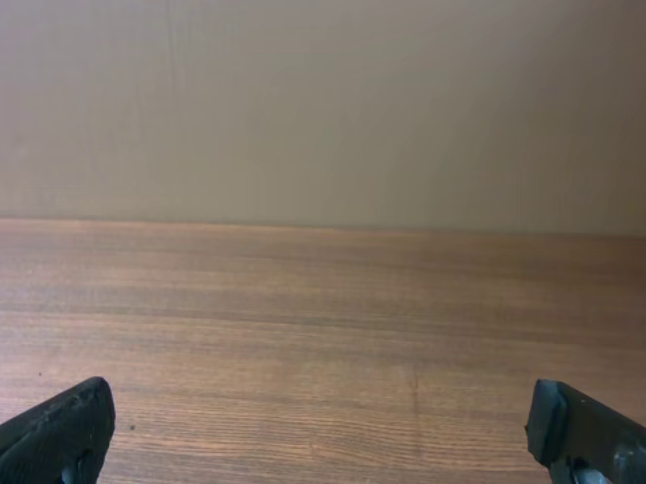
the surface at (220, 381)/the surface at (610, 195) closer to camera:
The surface at (220, 381).
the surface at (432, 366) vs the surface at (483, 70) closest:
The surface at (432, 366).
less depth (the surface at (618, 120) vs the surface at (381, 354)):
The surface at (381, 354).
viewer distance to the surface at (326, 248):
22.6 inches.
